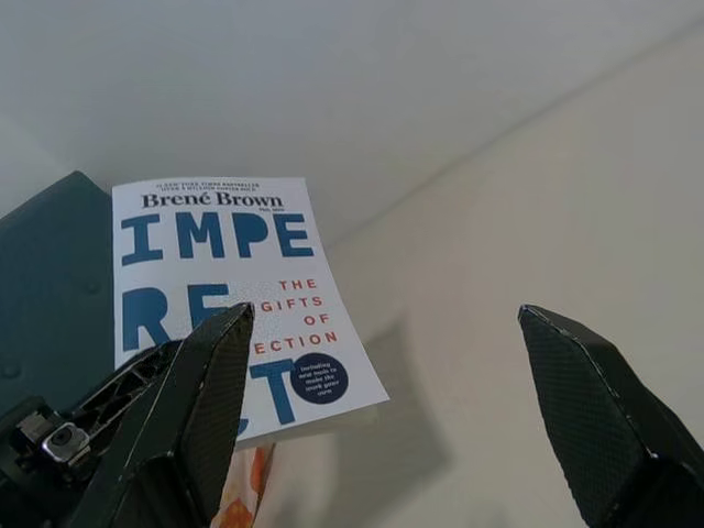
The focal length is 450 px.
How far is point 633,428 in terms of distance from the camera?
0.224ft

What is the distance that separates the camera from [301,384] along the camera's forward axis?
0.846 ft

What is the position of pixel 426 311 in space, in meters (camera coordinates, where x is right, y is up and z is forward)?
(0.091, -0.064, 0.567)

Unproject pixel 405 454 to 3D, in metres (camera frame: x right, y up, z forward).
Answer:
(0.047, -0.177, 0.410)

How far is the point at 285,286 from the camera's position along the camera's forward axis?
306 mm

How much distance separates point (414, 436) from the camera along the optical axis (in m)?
0.42

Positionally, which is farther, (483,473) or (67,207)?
(67,207)

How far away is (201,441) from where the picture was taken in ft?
0.24

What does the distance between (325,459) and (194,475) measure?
462mm

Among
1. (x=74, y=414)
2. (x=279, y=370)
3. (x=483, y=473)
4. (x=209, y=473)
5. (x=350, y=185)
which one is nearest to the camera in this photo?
(x=209, y=473)

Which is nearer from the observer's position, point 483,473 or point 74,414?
point 74,414

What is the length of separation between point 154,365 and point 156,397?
176 mm

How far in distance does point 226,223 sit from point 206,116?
0.60 meters

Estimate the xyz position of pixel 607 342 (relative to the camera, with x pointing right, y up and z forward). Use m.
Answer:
(0.048, -0.016, 0.086)

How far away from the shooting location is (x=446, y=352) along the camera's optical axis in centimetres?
47.8

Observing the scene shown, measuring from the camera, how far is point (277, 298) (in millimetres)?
297

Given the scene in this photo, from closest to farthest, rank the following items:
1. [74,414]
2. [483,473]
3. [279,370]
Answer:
[74,414]
[279,370]
[483,473]

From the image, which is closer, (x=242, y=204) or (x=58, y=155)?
(x=242, y=204)

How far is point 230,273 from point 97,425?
12.5 cm

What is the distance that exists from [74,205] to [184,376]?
1.03 m

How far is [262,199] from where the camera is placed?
0.35 m

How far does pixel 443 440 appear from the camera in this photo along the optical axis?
0.39m

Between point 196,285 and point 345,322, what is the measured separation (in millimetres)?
99
